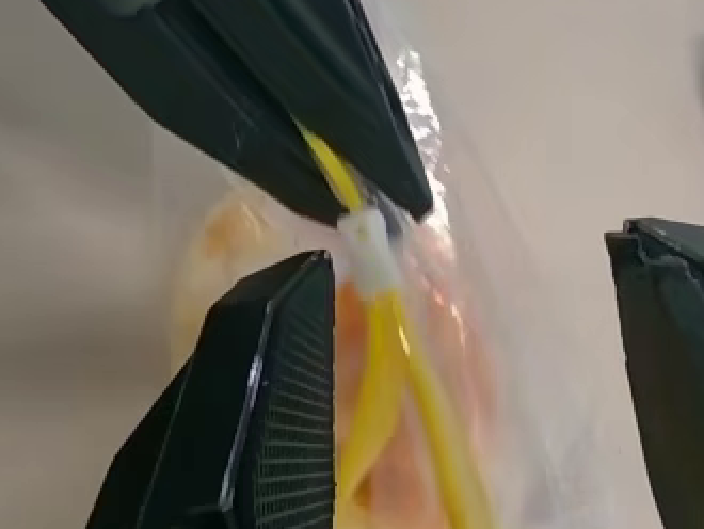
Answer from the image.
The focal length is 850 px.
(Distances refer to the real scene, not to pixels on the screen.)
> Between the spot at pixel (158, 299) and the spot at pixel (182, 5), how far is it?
7.9cm
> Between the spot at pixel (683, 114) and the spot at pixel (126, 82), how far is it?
33.2cm
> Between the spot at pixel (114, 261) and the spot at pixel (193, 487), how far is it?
12.0cm
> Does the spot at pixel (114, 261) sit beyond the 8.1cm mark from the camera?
yes
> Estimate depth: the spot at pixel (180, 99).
11.9cm
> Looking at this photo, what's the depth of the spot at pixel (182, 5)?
11.5cm
